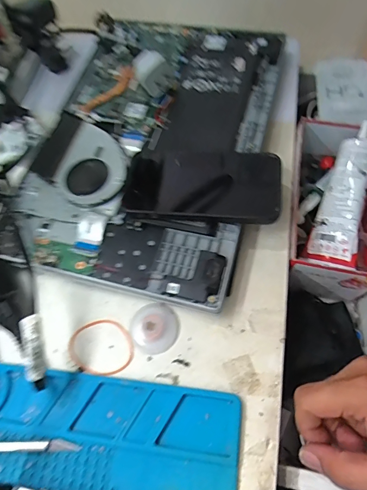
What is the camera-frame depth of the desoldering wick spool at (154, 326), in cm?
33.2
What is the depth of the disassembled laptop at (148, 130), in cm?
40.7
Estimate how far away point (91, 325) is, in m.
0.332
